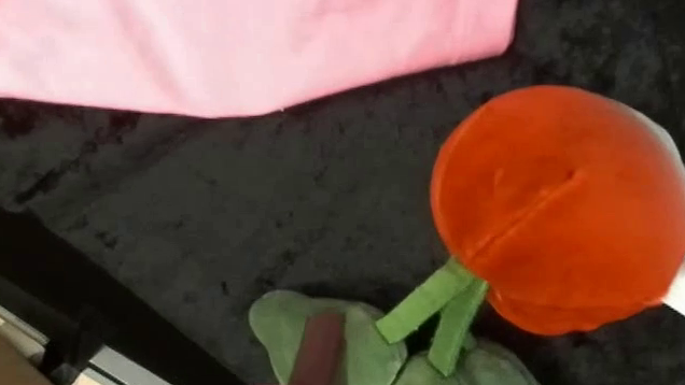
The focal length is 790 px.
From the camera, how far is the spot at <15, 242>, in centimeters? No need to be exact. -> around 89 cm
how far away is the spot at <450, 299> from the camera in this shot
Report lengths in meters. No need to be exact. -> around 0.28 m
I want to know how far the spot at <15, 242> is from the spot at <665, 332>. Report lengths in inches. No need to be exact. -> around 30 in
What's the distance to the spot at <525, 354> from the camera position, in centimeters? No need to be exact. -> around 30 cm
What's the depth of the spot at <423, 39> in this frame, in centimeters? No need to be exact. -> around 26 cm
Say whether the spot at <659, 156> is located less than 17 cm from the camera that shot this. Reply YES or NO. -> NO
